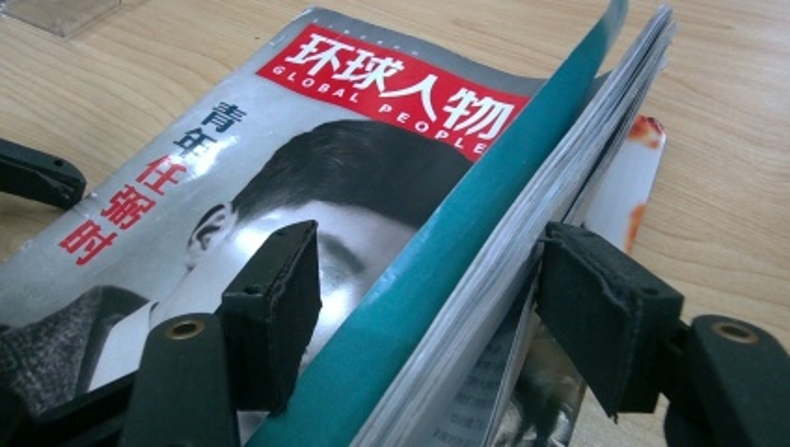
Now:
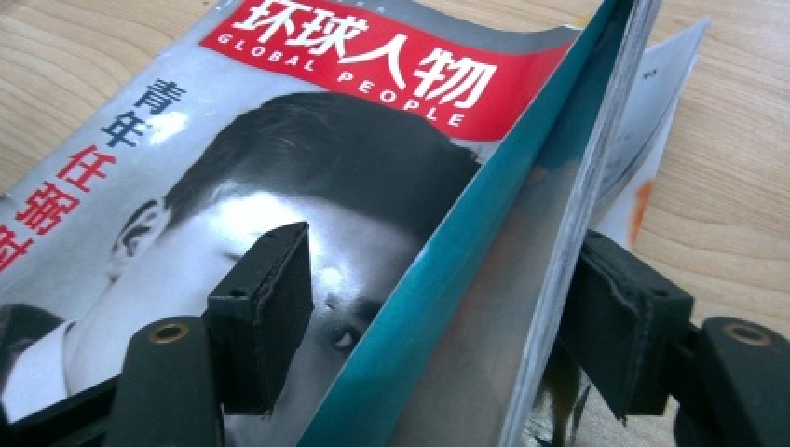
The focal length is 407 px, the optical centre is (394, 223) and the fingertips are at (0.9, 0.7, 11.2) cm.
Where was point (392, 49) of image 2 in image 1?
[424, 87]
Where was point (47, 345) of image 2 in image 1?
[136, 320]
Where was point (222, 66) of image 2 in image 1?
[277, 93]
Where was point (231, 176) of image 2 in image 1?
[289, 187]
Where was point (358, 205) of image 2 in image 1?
[398, 215]
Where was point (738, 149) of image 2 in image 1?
[712, 182]
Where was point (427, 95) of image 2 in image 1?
[455, 127]
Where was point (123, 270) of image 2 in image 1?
[198, 261]
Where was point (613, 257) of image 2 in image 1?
[606, 256]
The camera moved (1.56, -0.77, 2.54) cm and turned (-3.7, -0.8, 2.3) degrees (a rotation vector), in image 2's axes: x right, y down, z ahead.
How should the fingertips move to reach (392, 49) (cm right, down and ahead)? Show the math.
Same point in image 1: (424, 87)
Lens distortion: small
With the camera's turn undone = (424, 87) rotated by (3.7, 0.8, -2.3) degrees = (424, 56)
Parallax in x = 424 − 392 = 32 px
Pixels from centre = 424 − 394 = 30 px
Depth = (focal length × move right − pixels from centre × move ahead) ÷ parallax = (407 × 1.56 − 30 × 2.54) ÷ 32 = (634.92 − 76.2) ÷ 32 = 558.72 ÷ 32 = 17.5 cm
Right of the camera = (x − centre x) × depth ÷ focal length = (392 − 394) × 17.5 ÷ 407 = -0.1 cm
Down from the camera = (y − centre y) × depth ÷ focal length = (49 − 223) × 17.5 ÷ 407 = -7.5 cm
From the fingertips = (right, down, depth) − fingertips = (-0.1, -7.5, 17.5) − (0.9, 0.7, 11.2) = (-1.0, -8.2, 6.3) cm
If I closed now, would that point be between the fingertips? no
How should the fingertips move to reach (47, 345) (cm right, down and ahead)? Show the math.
Same point in image 1: (136, 320)
Lens distortion: small
With the camera's turn undone = (136, 320) rotated by (3.7, 0.8, -2.3) degrees = (151, 302)
Parallax in x = 151 − 47 = 104 px
Pixels from centre = 151 − 394 = -243 px
Depth = (focal length × move right − pixels from centre × move ahead) ÷ parallax = (407 × 1.56 − (-243) × 2.54) ÷ 104 = (634.92 − (-617.22)) ÷ 104 = 1252.14 ÷ 104 = 12.0 cm
Right of the camera ≈ -10.4 cm
Down from the camera ≈ 3.7 cm
From the fingertips = (right, down, depth) − fingertips = (-10.4, 3.7, 12.0) − (0.9, 0.7, 11.2) = (-11.3, 3.0, 0.8) cm
If I closed now, would that point be between the fingertips? no
